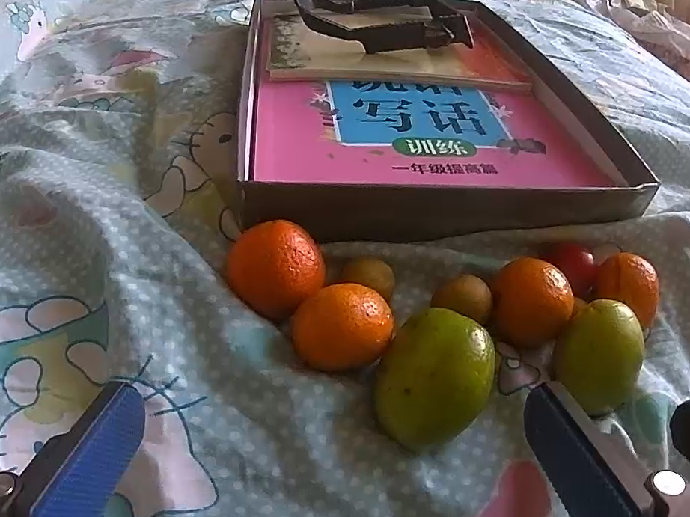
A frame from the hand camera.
When the orange seen at column 274, row 264 is moved to the red fruit seen at column 573, row 257, does it go right or left in the photo?
A) right B) left
A)
If the gripper fingers can only open to 2 cm, is the orange seen at column 274, row 264 too wide to fit between them?
A) No B) Yes
B)
